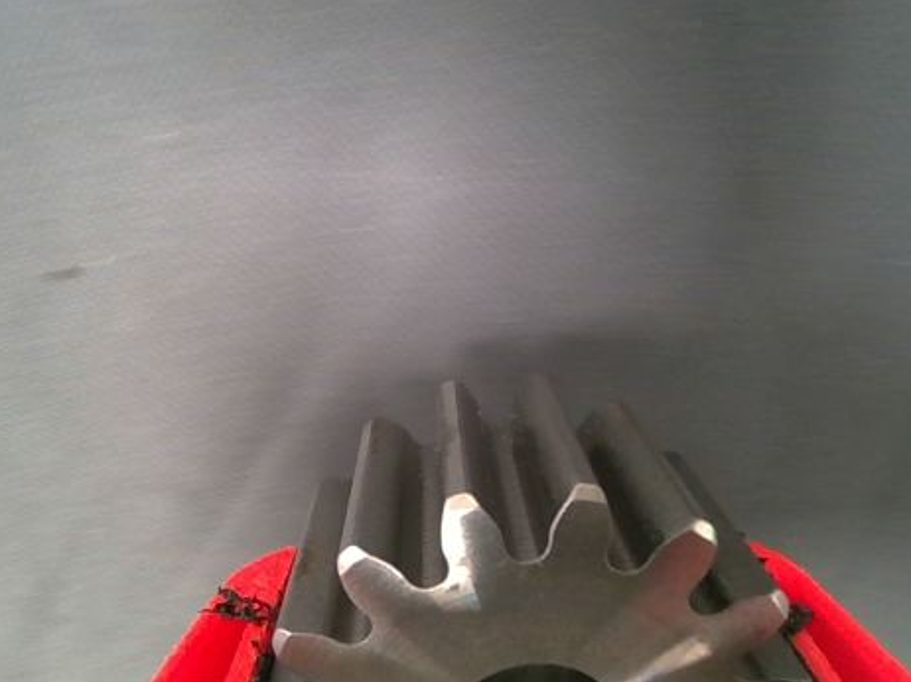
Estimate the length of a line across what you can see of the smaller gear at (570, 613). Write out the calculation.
Physical span ~ 4.6 cm
Opposite edges: (282, 613), (785, 613)
Apparent span = 785 - 282 = 503 px
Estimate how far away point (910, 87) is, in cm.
10.1
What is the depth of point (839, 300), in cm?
11.1
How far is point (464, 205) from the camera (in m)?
0.099
